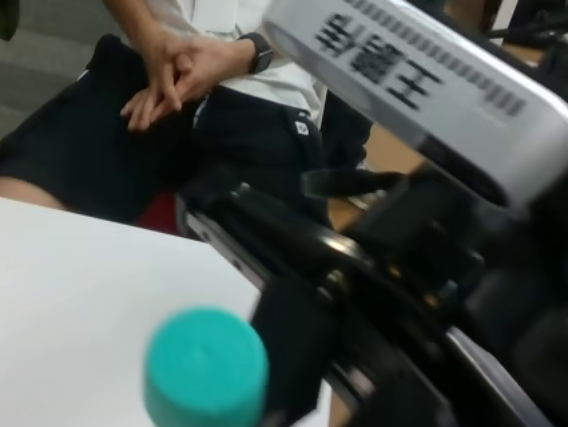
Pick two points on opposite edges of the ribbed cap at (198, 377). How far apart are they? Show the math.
Physical size ≈ 2.1 cm
Opposite edges: (146, 374), (266, 381)
Size in the image = sqrt((266 - 146)^2 + (381 - 374)^2) = 120 px
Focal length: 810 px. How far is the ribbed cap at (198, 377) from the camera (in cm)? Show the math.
Depth = focal length * physical size / size in the image = 810 * 2.1 / 120 = 14.2 cm
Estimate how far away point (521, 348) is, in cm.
22.2
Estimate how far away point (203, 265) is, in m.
0.645
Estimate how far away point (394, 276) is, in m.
0.223
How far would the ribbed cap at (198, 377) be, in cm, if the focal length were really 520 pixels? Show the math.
Depth = focal length * physical size / size in the image = 520 * 2.1 / 120 = 9.1 cm
